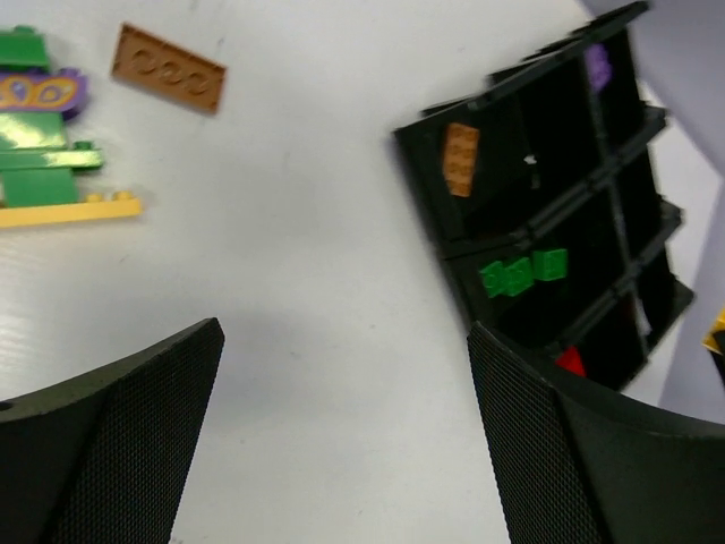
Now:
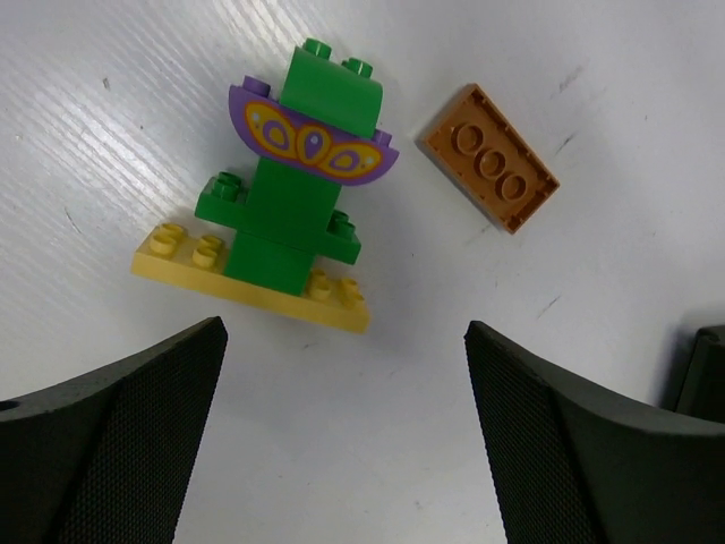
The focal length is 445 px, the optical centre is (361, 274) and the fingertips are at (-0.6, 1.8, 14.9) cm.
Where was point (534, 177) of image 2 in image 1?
[207, 70]
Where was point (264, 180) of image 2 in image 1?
out of view
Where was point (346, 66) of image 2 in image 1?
[14, 34]
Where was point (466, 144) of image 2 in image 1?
[144, 65]
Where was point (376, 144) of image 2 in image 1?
[66, 76]
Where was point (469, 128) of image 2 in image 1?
[138, 53]
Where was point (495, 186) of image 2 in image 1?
[184, 87]
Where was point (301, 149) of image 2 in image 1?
[11, 96]
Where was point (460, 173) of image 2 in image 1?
[156, 88]
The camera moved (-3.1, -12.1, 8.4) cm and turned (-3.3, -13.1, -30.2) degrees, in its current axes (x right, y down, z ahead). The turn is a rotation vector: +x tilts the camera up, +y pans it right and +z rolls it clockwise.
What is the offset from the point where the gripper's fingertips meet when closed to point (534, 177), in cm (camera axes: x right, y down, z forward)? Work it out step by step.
In image 1: (207, 70)
Lens distortion: small
Corrected for the turn = (207, 70) rotated by (3.3, 13.1, 30.2) degrees = (435, 20)
Parallax in y = 20 - 177 = -157 px
Pixels from centre = 20 - 274 = -254 px
Depth = (focal length * move down - pixels from centre * move ahead) / parallax = (445 * (-12.1) - (-254) * 8.4) / (-157) = (-5384.5 - (-2133.6)) / (-157) = -3250.9 / (-157) = 20.7 cm
Right of the camera = (x - centre x) * depth / focal length = (534 - 361) * 20.7 / 445 = 8.0 cm
Down from the camera = (y - centre y) * depth / focal length = (177 - 274) * 20.7 / 445 = -4.5 cm
Offset = (right, down, depth) - fingertips = (8.0, -4.5, 20.7) - (-0.6, 1.8, 14.9) = (8.6, -6.3, 5.8) cm
If I closed now, would that point be between the fingertips? no
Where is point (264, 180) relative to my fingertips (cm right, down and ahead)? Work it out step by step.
In image 1: out of view, so can't triangulate
Depth by eye ~ 15.9 cm
Right of the camera = (x - centre x) * depth / focal length = (264 - 361) * 15.9 / 445 = -3.5 cm
Down from the camera = (y - centre y) * depth / focal length = (180 - 274) * 15.9 / 445 = -3.4 cm
Offset = (right, down, depth) - fingertips = (-3.5, -3.4, 15.9) - (-0.6, 1.8, 14.9) = (-2.9, -5.2, 1.0) cm
If I closed now, would that point be between the fingertips? no
